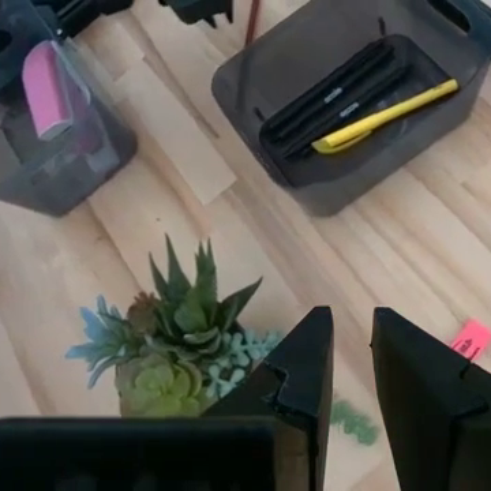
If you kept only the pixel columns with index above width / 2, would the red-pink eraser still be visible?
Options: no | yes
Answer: yes
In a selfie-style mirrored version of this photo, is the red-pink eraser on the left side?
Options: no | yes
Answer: yes
